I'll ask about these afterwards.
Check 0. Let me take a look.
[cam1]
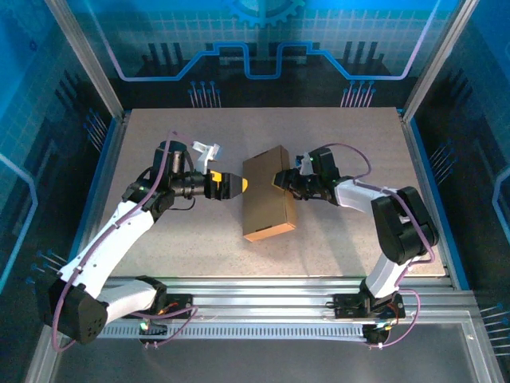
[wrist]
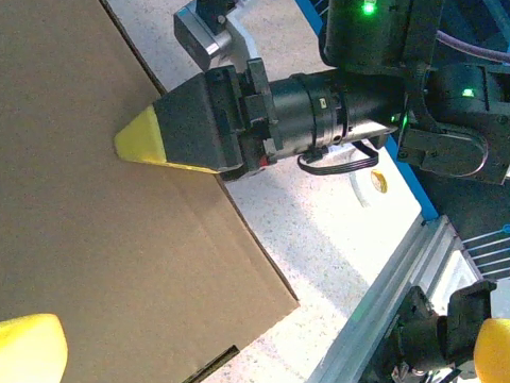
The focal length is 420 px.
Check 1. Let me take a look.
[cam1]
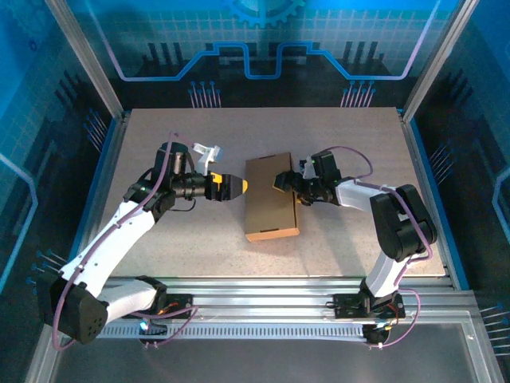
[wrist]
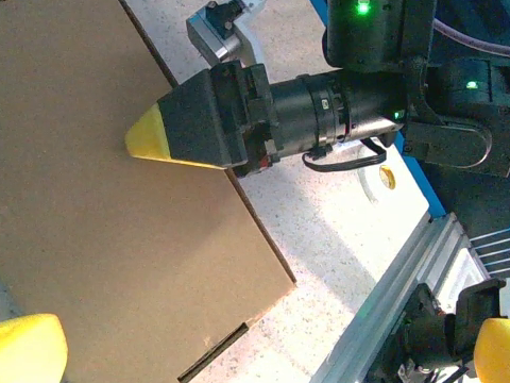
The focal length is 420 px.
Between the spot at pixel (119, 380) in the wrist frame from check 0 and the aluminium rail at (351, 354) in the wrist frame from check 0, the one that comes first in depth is the spot at pixel (119, 380) in the wrist frame from check 0.
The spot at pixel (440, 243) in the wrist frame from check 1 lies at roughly 0.692 m from the camera.
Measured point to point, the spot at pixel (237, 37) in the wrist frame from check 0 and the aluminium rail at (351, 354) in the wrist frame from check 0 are 0.376 m apart.
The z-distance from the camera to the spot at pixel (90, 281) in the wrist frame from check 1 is 0.256 m.
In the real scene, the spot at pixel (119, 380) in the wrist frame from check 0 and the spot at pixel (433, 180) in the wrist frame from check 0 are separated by 0.656 m, point to point.
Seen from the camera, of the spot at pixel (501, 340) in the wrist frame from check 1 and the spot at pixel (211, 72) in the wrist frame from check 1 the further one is the spot at pixel (211, 72) in the wrist frame from check 1.
